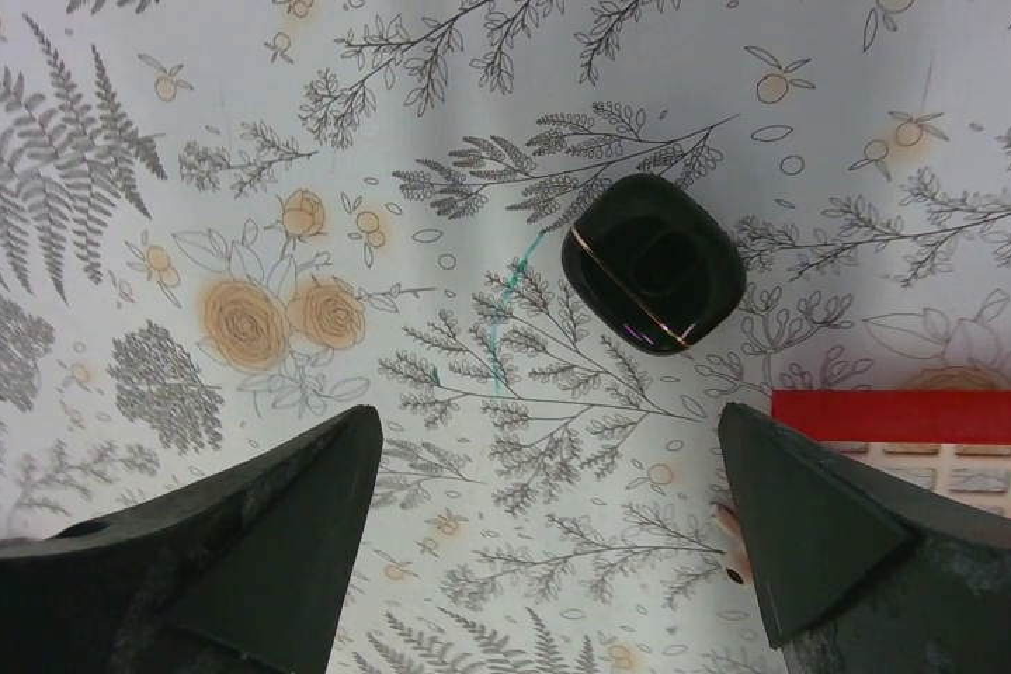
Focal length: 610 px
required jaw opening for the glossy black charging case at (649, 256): 5.2 cm.
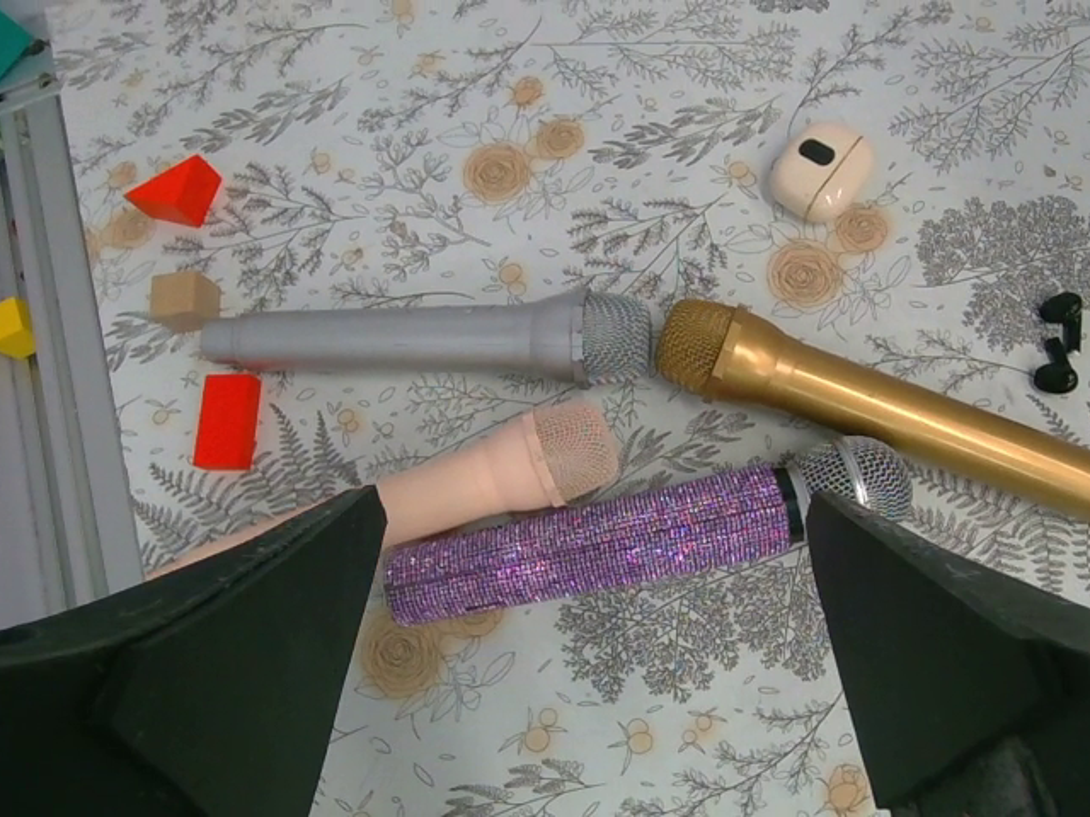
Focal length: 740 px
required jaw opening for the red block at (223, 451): 2.8 cm.
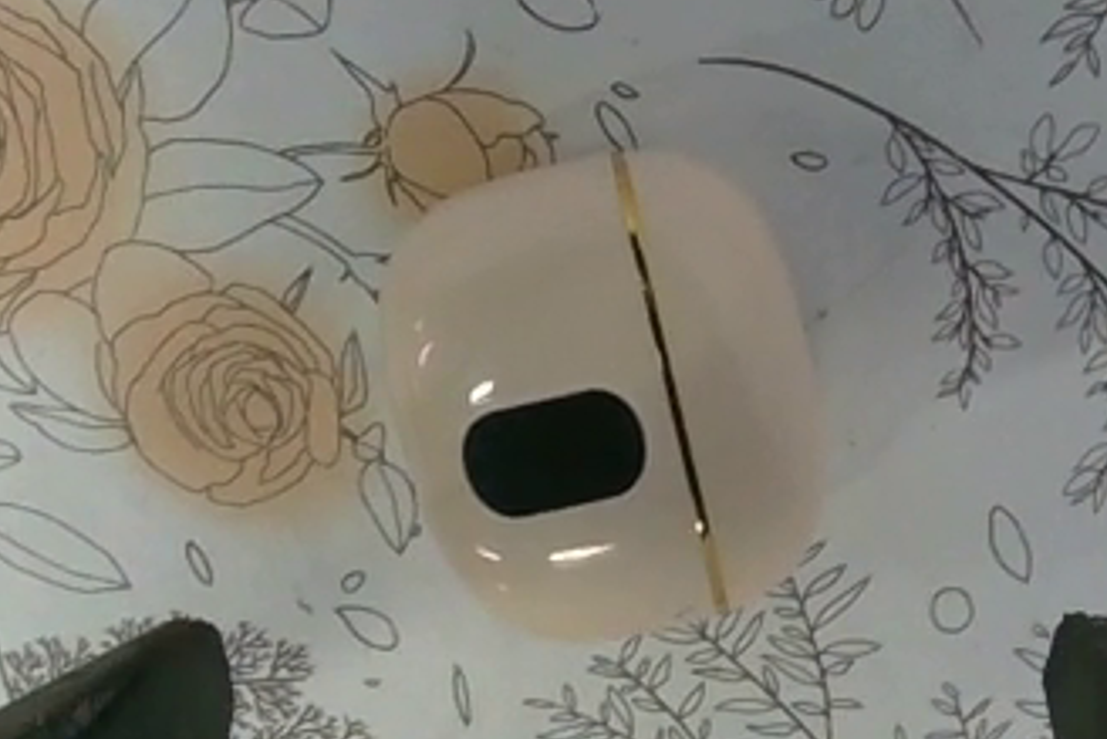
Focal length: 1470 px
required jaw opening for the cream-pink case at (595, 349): 4.4 cm.
